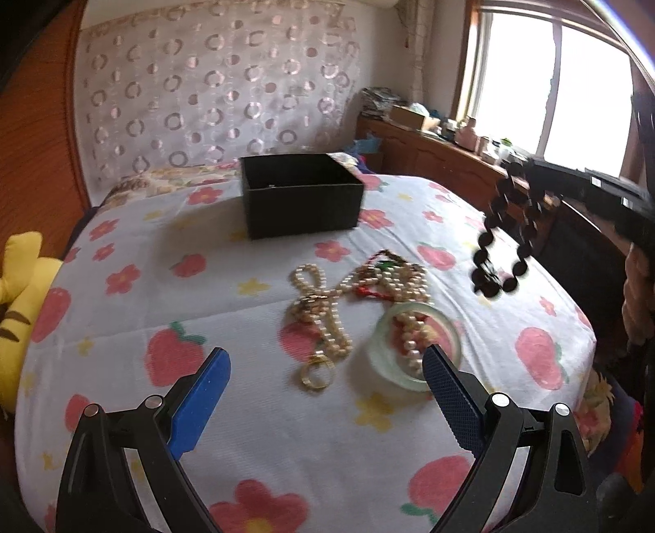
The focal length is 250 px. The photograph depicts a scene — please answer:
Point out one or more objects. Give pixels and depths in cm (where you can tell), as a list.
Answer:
- dark bead strand (501, 242)
- black box (301, 194): 23.9 cm

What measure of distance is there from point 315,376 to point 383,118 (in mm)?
2173

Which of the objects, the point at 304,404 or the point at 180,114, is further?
the point at 180,114

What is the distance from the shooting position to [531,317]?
0.697 ft

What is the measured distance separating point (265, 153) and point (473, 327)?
2141 mm

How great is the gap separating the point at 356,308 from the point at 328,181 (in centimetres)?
20.8

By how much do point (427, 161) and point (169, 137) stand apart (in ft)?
6.301

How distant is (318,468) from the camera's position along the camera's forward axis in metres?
0.110

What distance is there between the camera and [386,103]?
1.732 m

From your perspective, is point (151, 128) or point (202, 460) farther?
point (151, 128)

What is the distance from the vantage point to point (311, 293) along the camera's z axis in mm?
203

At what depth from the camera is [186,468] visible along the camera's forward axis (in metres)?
0.095

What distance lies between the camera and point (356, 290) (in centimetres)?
21.4

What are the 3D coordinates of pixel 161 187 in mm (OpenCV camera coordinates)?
(-760, -421, 919)

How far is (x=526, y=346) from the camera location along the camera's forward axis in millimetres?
182

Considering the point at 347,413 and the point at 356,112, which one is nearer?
the point at 347,413

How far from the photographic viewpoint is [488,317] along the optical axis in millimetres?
208

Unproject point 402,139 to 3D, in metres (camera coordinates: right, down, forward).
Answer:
(0.562, -1.039, 1.618)
